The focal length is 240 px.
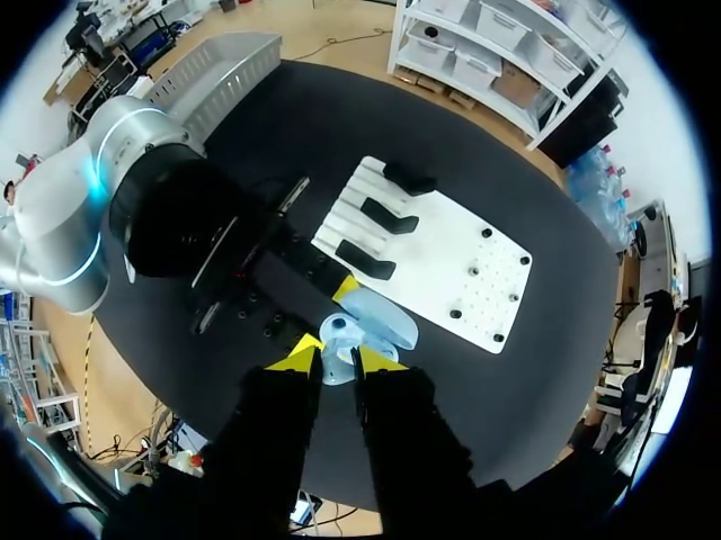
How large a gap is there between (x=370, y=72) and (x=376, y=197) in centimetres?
160.0

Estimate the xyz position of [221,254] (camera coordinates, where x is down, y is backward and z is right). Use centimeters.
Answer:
(-0.5, -13.5, -7.8)

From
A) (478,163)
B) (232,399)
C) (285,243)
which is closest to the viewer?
(285,243)

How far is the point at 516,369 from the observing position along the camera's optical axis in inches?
10.29

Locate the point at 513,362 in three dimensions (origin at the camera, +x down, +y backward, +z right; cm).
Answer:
(14.7, -26.3, 24.5)

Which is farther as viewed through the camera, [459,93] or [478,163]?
[459,93]

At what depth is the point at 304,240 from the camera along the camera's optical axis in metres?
0.14

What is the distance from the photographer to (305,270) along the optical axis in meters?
0.14

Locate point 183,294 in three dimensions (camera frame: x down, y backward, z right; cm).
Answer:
(4.5, -27.8, -23.0)

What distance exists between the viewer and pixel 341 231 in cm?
28.8

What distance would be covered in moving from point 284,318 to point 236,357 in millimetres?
188

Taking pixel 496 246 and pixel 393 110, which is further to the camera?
pixel 393 110

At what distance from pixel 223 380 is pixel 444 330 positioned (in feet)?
0.98

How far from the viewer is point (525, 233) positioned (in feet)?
0.96

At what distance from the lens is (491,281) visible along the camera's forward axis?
0.913 ft

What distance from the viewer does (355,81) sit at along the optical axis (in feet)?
1.13

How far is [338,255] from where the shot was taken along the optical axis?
0.26 meters

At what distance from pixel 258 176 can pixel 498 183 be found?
0.37 m

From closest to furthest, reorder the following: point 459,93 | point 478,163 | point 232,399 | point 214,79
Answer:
point 232,399 < point 478,163 < point 214,79 < point 459,93

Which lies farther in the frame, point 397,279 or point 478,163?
point 478,163

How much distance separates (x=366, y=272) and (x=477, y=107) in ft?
5.63

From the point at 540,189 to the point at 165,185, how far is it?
49.7 centimetres

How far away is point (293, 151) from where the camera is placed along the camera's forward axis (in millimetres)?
314
